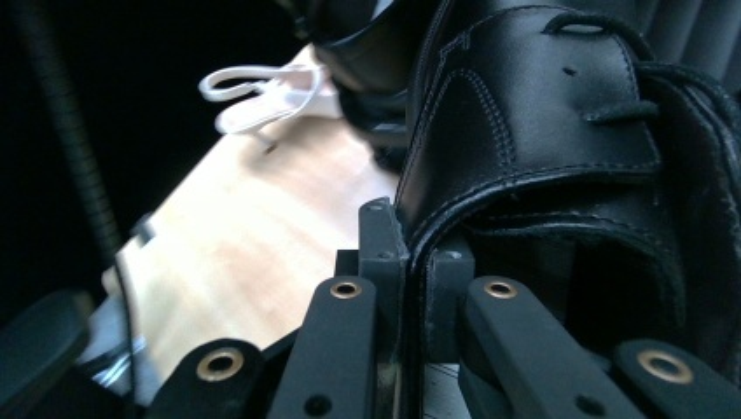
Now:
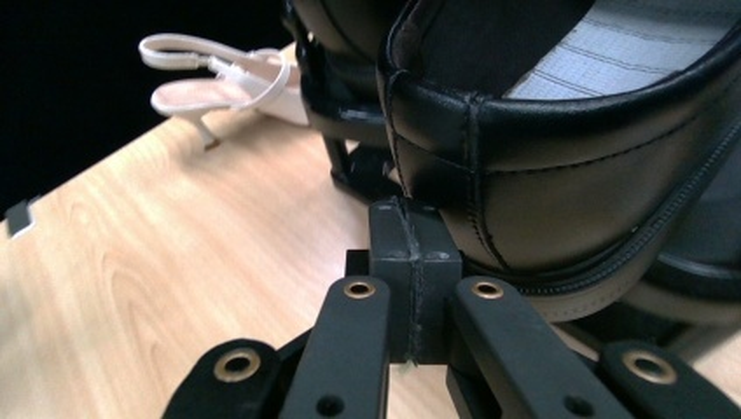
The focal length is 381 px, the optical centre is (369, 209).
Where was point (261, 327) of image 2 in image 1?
hidden
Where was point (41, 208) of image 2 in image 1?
[157, 222]
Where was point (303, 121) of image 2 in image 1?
[338, 115]
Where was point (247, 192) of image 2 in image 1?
[308, 185]
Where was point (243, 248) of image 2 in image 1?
[316, 231]
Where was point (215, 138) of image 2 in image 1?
[272, 143]
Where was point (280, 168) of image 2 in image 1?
[329, 160]
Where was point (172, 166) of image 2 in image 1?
[243, 172]
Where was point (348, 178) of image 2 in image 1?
[388, 161]
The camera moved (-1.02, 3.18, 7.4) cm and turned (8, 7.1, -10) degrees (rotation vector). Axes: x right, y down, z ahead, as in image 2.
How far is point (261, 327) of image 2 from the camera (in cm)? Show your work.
In image 1: hidden, so can't triangulate
Depth: about 26.2 cm
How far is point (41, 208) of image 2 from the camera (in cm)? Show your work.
In image 1: (157, 222)
Lens distortion: small
Without the rotation = (157, 222) rotated by (-8, -7.1, 10) degrees = (85, 234)
Disparity in x = 85 - 41 = 44 px
Pixels from centre = 85 - 369 = -284 px
Depth = (focal length * move right - pixels from centre * move ahead) / disparity = (381 * (-1.02) - (-284) * 7.4) / 44 = (-388.62 - (-2101.6)) / 44 = 1712.98 / 44 = 38.9 cm
